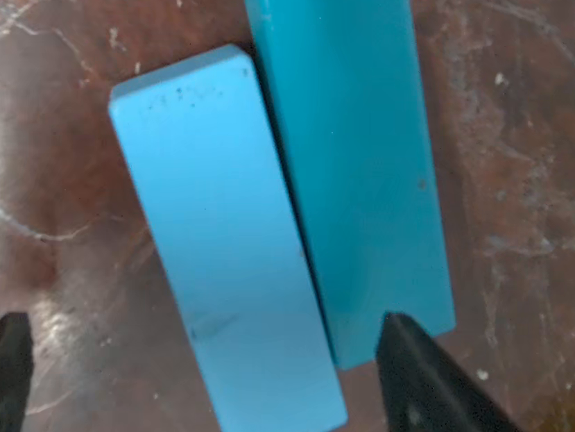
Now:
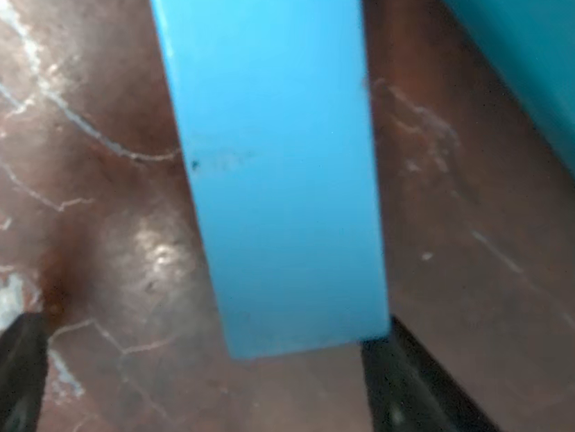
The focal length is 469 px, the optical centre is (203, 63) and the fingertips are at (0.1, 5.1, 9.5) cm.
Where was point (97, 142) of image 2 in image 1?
[7, 224]
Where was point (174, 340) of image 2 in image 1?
[63, 401]
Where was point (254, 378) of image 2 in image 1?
[133, 428]
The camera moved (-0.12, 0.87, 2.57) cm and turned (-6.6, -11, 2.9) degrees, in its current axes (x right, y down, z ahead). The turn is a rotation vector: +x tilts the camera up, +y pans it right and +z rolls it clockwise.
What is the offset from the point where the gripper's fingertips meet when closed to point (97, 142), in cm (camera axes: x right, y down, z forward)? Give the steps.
Same point in image 1: (7, 224)
Lens distortion: small, but non-square pixels can throw off triangulation
Depth by eye ≈ 8.8 cm
Right of the camera = (x - centre x) * depth / focal length = (97 - 203) * 8.8 / 469 = -2.0 cm
Down from the camera = (y - centre y) * depth / focal length = (142 - 63) * 8.8 / 469 = 1.5 cm
From the fingertips = (right, down, depth) - fingertips = (-2.0, 1.5, 8.8) - (0.1, 5.1, 9.5) = (-2.1, -3.6, -0.7) cm
Would closing now pinch that exact spot? no
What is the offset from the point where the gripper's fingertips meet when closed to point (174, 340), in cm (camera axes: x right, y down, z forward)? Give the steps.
Same point in image 1: (63, 401)
Lens distortion: small, but non-square pixels can throw off triangulation
Depth by eye ≈ 10.0 cm
Right of the camera ≈ -0.6 cm
Down from the camera ≈ 5.5 cm
From the fingertips = (right, down, depth) - fingertips = (-0.6, 5.5, 10.0) - (0.1, 5.1, 9.5) = (-0.7, 0.4, 0.5) cm
Would closing now pinch that exact spot? yes
